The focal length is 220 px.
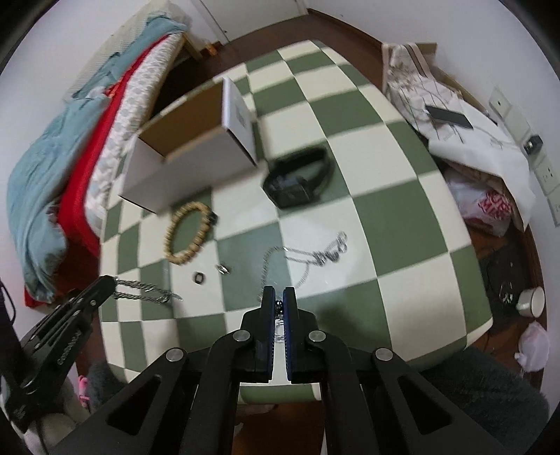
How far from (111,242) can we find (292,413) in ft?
2.255

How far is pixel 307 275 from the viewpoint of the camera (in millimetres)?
193

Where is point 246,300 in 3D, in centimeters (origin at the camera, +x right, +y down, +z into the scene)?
(-3.2, 6.2, 20.6)

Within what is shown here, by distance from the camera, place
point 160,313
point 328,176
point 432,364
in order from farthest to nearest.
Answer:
1. point 160,313
2. point 328,176
3. point 432,364

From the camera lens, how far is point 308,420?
1.612 feet

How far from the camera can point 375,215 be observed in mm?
187

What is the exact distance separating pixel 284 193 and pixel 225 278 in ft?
0.352

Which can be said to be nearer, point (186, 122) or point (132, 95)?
point (186, 122)

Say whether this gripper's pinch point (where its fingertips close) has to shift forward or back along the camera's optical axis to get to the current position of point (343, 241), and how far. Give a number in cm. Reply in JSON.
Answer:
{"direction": "forward", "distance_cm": 6.1}

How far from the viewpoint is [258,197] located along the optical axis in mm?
234

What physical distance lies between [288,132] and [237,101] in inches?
3.07

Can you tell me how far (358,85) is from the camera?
0.236m

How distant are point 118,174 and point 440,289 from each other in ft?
2.019

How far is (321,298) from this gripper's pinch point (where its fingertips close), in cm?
6.7

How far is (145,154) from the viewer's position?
0.285 m

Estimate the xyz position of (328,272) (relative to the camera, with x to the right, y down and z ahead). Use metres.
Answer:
(0.045, 0.031, 0.188)

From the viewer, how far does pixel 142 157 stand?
278 mm

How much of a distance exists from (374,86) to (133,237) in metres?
0.437

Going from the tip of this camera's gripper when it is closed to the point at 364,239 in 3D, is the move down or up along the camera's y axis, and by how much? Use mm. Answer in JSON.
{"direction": "up", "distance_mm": 35}

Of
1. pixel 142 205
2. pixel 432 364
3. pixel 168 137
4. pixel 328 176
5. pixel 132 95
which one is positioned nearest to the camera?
pixel 432 364

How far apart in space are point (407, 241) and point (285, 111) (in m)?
0.224

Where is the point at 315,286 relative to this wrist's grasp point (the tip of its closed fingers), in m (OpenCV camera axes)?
(0.032, 0.007, 0.059)

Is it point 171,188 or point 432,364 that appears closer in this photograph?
point 432,364

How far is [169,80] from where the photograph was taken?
1.580 meters

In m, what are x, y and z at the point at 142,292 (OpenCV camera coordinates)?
(-0.196, 0.078, 0.259)

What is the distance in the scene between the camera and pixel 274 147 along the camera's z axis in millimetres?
247
